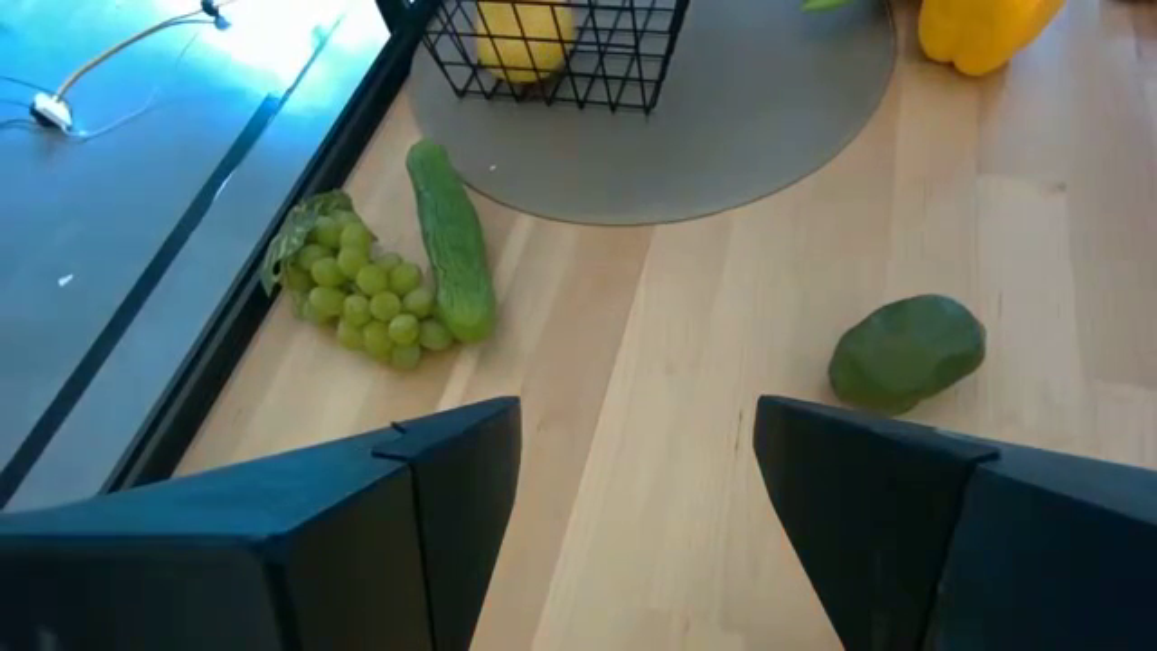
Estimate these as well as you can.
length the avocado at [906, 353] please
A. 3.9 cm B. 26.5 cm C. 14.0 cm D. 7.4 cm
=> D. 7.4 cm
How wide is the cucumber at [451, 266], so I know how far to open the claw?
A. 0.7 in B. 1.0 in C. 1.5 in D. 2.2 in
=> C. 1.5 in
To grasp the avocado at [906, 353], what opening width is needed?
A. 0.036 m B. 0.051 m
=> B. 0.051 m
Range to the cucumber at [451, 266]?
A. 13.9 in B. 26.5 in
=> A. 13.9 in
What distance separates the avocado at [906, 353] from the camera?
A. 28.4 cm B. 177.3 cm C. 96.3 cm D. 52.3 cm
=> A. 28.4 cm
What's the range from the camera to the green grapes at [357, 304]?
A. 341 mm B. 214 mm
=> A. 341 mm
